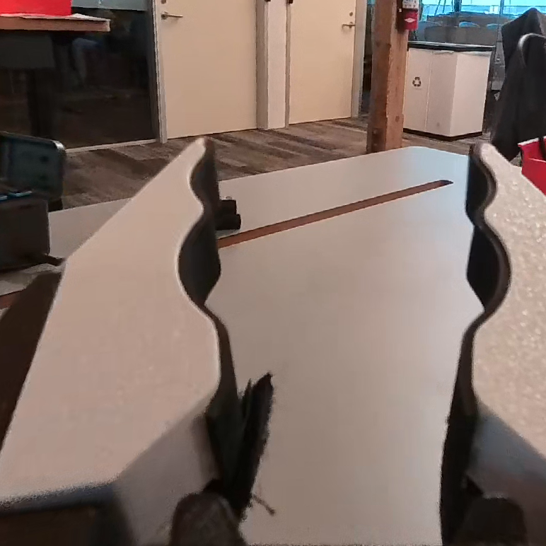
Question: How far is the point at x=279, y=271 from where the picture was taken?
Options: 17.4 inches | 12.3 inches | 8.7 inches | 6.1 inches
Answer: 17.4 inches

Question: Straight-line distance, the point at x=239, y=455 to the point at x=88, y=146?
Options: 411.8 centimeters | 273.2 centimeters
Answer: 411.8 centimeters

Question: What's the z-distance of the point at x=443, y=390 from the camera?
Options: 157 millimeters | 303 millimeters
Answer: 303 millimeters

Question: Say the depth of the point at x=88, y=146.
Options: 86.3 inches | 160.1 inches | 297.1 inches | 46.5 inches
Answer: 160.1 inches

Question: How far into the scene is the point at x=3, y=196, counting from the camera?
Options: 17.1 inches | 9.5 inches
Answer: 17.1 inches

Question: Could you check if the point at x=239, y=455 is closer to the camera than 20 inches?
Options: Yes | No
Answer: Yes

